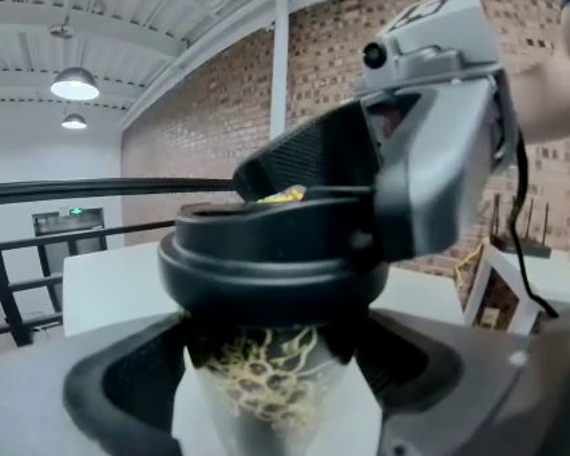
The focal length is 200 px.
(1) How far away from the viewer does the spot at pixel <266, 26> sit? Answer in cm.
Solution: The depth is 119 cm.
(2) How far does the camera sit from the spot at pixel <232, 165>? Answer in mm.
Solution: Looks like 1656 mm.
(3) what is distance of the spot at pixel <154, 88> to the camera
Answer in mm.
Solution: Approximately 2230 mm.
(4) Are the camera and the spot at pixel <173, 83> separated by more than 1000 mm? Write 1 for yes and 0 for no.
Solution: 1
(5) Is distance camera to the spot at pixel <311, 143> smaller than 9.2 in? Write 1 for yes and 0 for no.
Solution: 1
